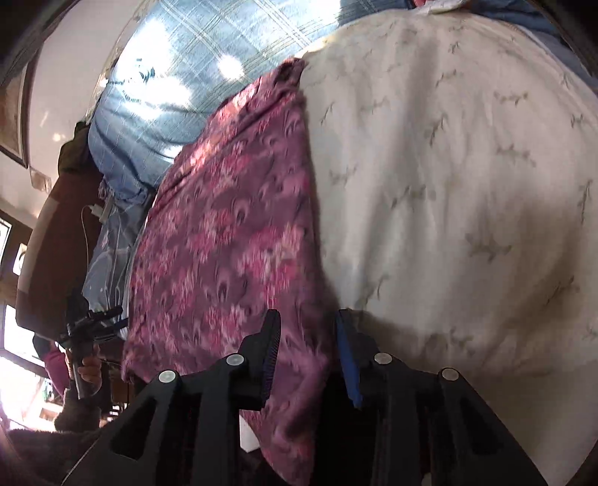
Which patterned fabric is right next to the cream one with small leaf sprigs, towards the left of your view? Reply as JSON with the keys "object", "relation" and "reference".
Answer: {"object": "purple floral fabric", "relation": "next to", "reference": "cream leaf-print fabric"}
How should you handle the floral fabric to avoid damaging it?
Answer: Grip an edge gently, don't yank
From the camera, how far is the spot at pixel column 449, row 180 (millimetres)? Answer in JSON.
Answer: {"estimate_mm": 109}
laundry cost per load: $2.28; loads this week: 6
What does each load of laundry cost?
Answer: $2.28 per load
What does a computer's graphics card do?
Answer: It processes and renders the images that are shown on the screen.
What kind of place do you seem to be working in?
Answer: I'm indoors, in a room with large pieces of fabric spread out in front of me.
